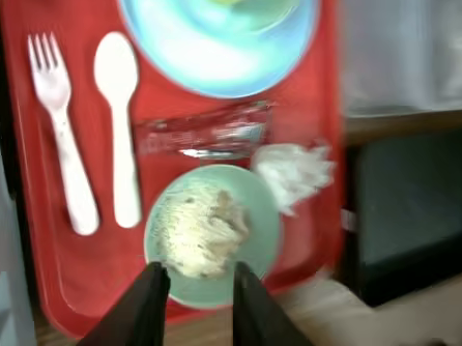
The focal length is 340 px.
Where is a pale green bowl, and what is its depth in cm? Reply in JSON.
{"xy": [201, 293], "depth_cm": 28.7}
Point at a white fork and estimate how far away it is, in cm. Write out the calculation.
Pixel: (47, 61)
Edge pixels: (40, 36), (89, 233)
Size in pixels = √((89 - 40)² + (233 - 36)²) = 203 px
True size ≈ 16.0 cm
Distance from the camera = focal length × true size / size in pixels = 340 × 16.0 / 203 = 26.8 cm
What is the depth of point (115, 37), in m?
0.269
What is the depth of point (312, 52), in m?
0.345
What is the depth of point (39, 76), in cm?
25.5
